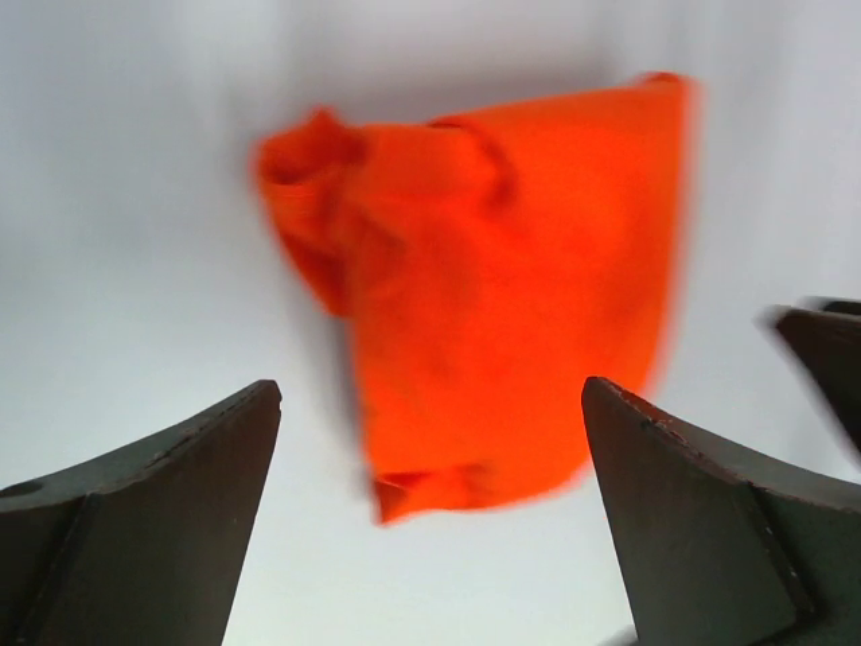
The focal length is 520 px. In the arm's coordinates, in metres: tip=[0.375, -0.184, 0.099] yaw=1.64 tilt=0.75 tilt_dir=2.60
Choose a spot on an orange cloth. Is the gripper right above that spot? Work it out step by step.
Orange cloth: pixel (494, 245)
Going straight down, the gripper lands at: (374, 344)
Offset right in the picture ≈ 0.046 m
Offset up in the picture ≈ 0.032 m
Picture right, in the arm's axes = (cos(yaw), sin(yaw)) = (cos(1.64), sin(1.64)) = (-0.069, 0.998)
Picture up, in the arm's axes = (-sin(yaw), cos(yaw)) = (-0.998, -0.069)
Move = offset right × picture right + offset up × picture up = 0.046 × (-0.069, 0.998) + 0.032 × (-0.998, -0.069) = (-0.035, 0.044) m
Goal = tip + move = (0.375, -0.184) + (-0.035, 0.044) = (0.340, -0.140) m
Distance to move = √((-0.035)² + 0.044²) = 0.056 m
Lined up (within 0.02 m)? 0.056 ≥ 0.02, so no
